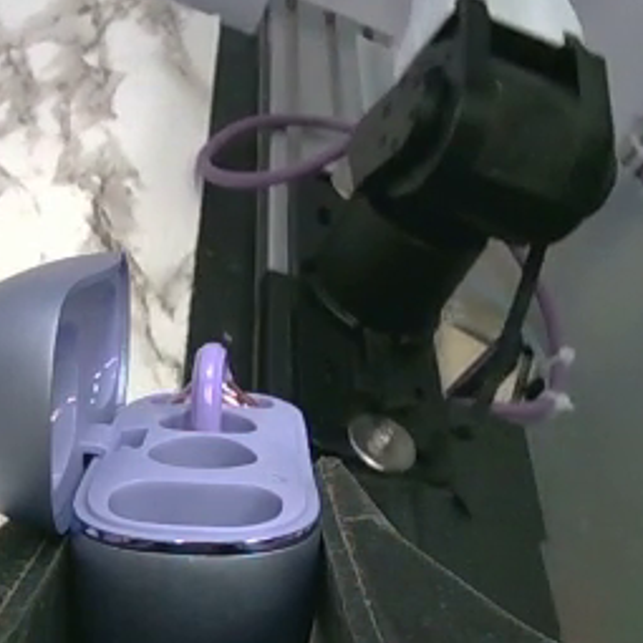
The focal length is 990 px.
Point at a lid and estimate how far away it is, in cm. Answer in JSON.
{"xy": [31, 366], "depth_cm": 9.6}
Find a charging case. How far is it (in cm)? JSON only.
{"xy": [195, 525], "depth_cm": 10.6}
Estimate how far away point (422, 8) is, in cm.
41.3
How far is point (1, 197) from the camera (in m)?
0.423
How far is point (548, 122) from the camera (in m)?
0.355
